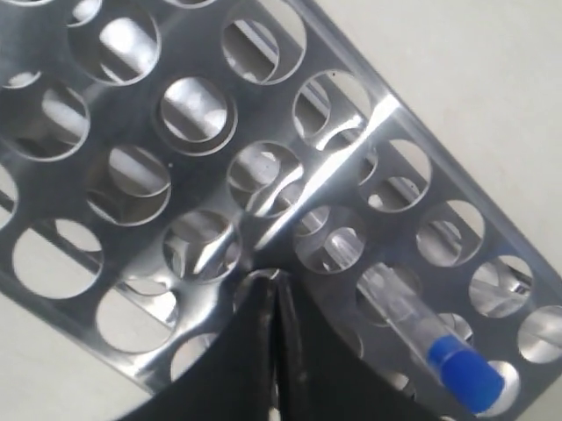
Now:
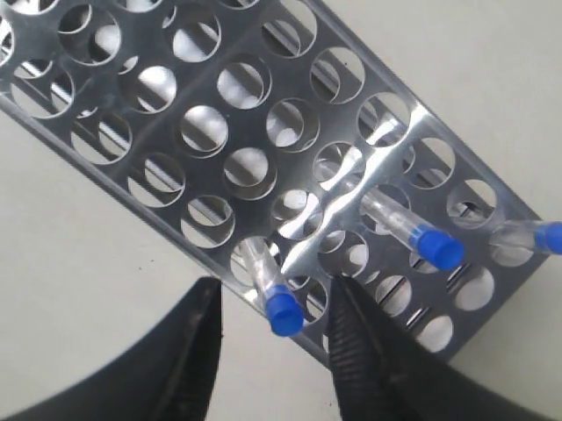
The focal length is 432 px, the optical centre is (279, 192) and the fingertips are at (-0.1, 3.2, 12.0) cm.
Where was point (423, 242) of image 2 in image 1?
[450, 368]
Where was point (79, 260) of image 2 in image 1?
out of view
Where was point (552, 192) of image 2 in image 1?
out of view
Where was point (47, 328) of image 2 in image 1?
out of view
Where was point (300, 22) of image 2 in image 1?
[284, 28]
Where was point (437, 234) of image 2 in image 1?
[470, 357]
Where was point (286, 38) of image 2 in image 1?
[264, 42]
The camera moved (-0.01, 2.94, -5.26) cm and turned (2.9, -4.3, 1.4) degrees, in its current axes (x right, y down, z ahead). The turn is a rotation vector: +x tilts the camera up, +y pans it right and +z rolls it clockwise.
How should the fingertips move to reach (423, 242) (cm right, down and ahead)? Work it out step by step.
In image 1: (450, 368)
Lens distortion: small
With the camera's turn undone = (450, 368) rotated by (-2.9, 4.3, -1.4) degrees = (498, 396)
Parallax in y = 396 − 242 = 154 px
Pixels from centre = 396 − 192 = 204 px
Depth = (focal length × move down − pixels from centre × move ahead) / parallax = (432 × 2.94 − 204 × (-5.26)) / 154 = (1270.08 − (-1073.04)) / 154 = 2343.12 / 154 = 15.2 cm
Right of the camera = (x − centre x) × depth / focal length = (423 − 279) × 15.2 / 432 = 5.1 cm
Down from the camera = (y − centre y) × depth / focal length = (242 − 192) × 15.2 / 432 = 1.8 cm
From the fingertips = (right, down, depth) − fingertips = (5.1, 1.8, 15.2) − (-0.1, 3.2, 12.0) = (5.2, -1.4, 3.2) cm
Between the fingers? no
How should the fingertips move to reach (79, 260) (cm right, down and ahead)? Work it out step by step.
In image 1: out of view, so can't triangulate
Depth ≈ 25.4 cm
Right of the camera = (x − centre x) × depth / focal length = (79 − 279) × 25.4 / 432 = -11.8 cm
Down from the camera = (y − centre y) × depth / focal length = (260 − 192) × 25.4 / 432 = 4.0 cm
From the fingertips = (right, down, depth) − fingertips = (-11.8, 4.0, 25.4) − (-0.1, 3.2, 12.0) = (-11.7, 0.8, 13.4) cm
Between the fingers? no
